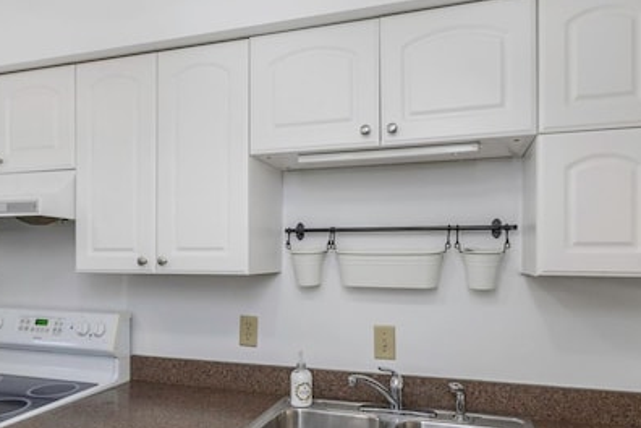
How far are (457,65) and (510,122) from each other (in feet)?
0.75

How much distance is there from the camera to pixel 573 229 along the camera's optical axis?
1370mm

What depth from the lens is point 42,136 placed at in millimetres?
1933

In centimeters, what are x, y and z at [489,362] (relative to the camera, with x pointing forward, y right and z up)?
(167, 57, -50)

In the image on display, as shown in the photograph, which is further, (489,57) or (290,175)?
(290,175)

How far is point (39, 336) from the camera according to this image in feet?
6.70

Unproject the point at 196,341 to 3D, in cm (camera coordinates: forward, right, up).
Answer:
(200, -51, -52)

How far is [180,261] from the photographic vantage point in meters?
1.74

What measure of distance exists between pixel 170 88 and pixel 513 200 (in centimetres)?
124

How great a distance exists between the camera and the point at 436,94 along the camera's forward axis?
4.92 ft

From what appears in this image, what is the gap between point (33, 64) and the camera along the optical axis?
6.35 feet

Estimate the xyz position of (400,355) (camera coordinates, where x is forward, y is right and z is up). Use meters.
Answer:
(1.76, 0.29, -0.51)

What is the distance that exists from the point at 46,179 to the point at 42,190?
0.21ft

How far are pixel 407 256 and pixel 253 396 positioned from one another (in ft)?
2.55

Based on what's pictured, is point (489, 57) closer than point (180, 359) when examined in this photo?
Yes

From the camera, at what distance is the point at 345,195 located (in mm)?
1866

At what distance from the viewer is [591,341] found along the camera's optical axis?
5.20ft

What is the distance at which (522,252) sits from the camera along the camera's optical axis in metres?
1.65

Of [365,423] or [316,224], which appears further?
[316,224]

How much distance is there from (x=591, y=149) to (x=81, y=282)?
203cm

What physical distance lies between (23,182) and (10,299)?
2.40ft
